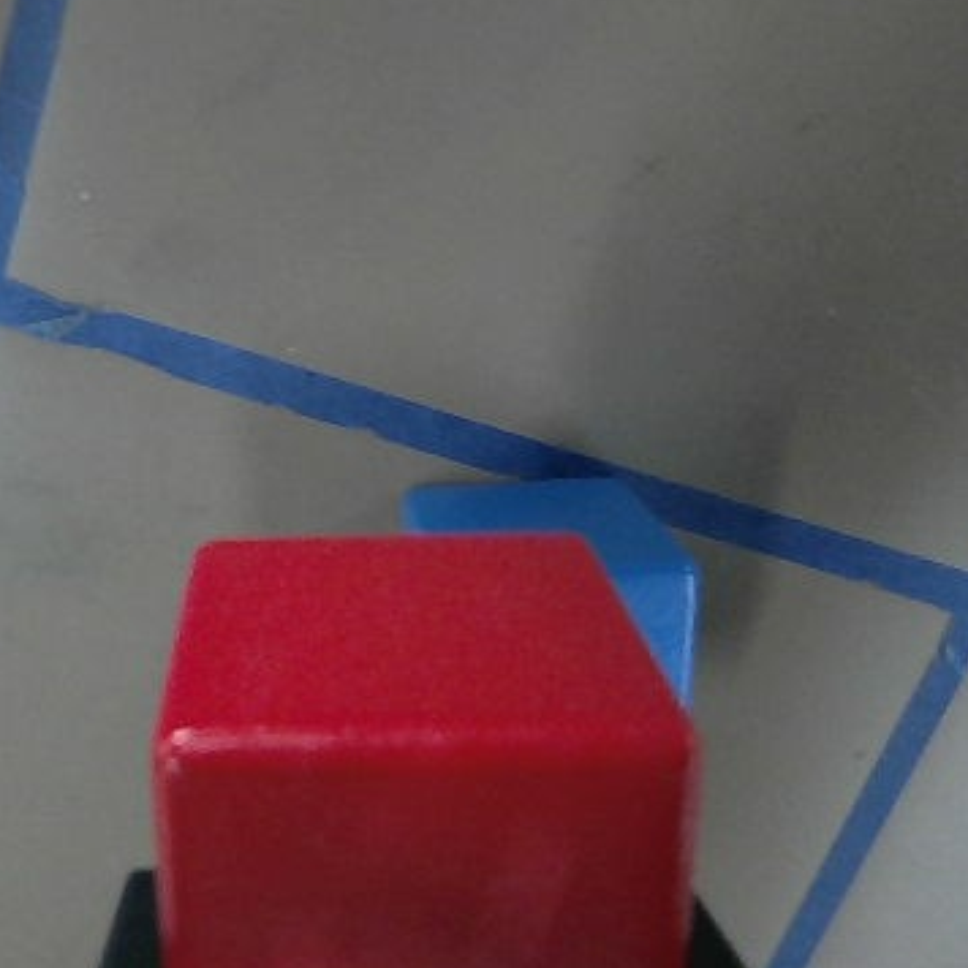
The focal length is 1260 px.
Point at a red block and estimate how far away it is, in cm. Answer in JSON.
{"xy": [425, 738], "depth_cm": 11.9}
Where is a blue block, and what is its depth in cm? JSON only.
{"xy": [637, 547], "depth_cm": 23.9}
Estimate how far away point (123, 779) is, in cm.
29.4
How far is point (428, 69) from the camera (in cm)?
24.9
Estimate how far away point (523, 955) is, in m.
0.12
